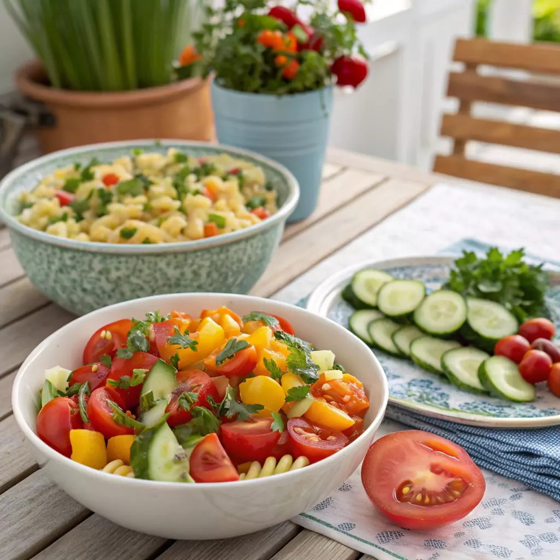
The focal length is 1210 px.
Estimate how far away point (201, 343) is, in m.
0.77
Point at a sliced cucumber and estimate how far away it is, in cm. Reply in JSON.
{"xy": [159, 456], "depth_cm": 69.4}
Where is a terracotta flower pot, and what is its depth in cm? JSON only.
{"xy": [118, 111], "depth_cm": 133.1}
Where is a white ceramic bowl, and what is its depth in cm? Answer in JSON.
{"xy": [199, 497], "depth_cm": 67.3}
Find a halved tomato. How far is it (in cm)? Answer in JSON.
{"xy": [421, 479], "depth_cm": 74.1}
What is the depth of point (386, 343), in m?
0.91
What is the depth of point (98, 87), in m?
1.37
